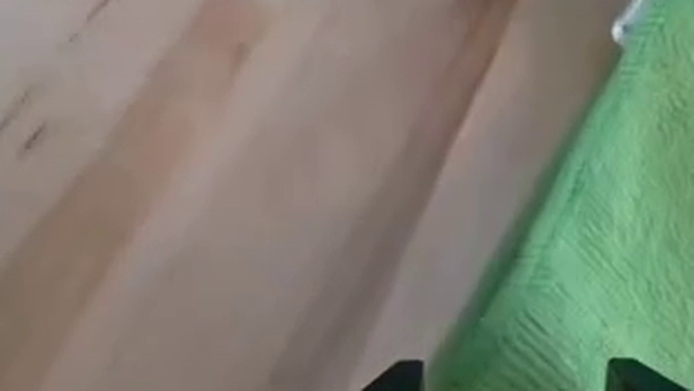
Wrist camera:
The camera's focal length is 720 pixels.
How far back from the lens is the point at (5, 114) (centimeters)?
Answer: Around 14.5 cm.
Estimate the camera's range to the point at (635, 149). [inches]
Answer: Around 5.9 in.
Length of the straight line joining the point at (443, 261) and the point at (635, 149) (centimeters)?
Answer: Around 4.9 cm.
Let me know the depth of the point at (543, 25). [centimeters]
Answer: Around 17.0 cm.
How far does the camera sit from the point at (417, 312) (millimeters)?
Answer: Around 137 mm.
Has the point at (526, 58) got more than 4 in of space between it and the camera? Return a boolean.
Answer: True
